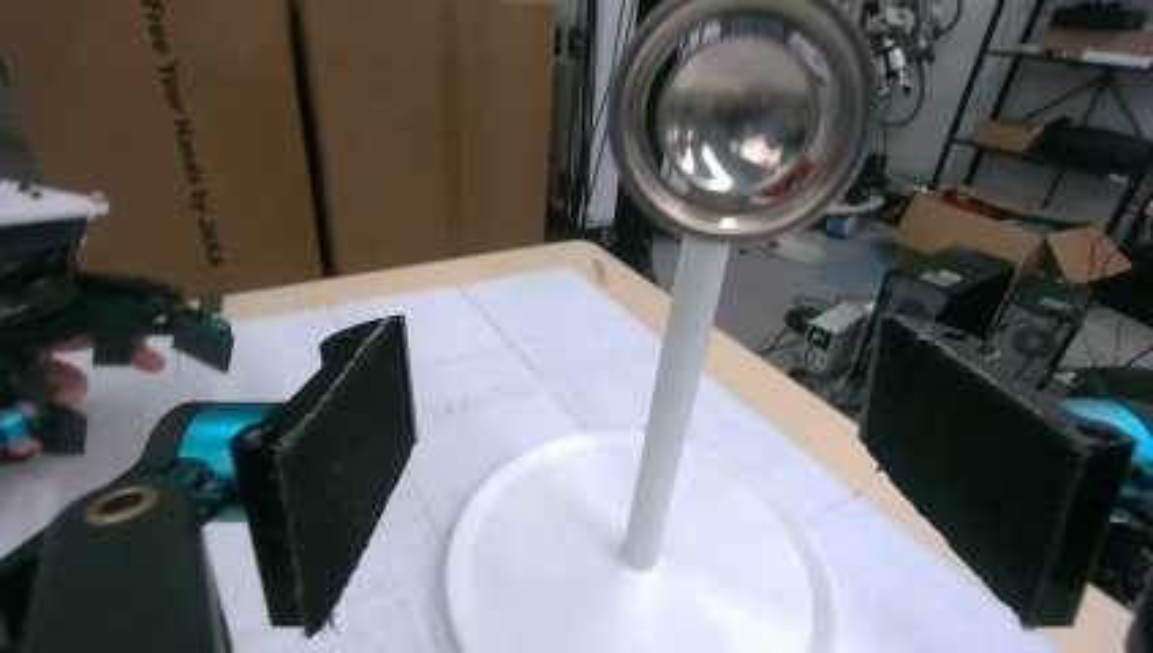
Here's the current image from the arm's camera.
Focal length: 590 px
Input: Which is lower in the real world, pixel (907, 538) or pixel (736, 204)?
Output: Pixel (907, 538)
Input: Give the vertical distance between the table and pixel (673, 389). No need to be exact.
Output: 5 inches
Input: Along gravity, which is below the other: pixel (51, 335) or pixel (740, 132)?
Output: Pixel (51, 335)
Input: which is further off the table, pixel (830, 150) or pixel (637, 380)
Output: Pixel (830, 150)
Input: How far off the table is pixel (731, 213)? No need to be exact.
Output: 8 inches
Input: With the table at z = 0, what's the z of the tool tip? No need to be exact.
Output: 8 inches
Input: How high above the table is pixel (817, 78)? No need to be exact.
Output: 10 inches
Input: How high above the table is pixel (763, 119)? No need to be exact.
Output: 10 inches
